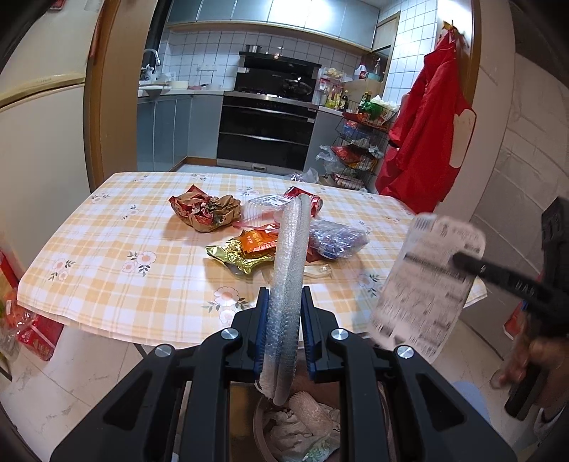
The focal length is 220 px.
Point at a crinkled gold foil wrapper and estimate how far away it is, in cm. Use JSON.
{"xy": [232, 254], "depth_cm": 37.2}
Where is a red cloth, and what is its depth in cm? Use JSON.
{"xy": [415, 173], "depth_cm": 77.4}
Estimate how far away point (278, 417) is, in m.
0.41
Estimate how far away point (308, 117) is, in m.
1.88
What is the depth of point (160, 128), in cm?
128.2
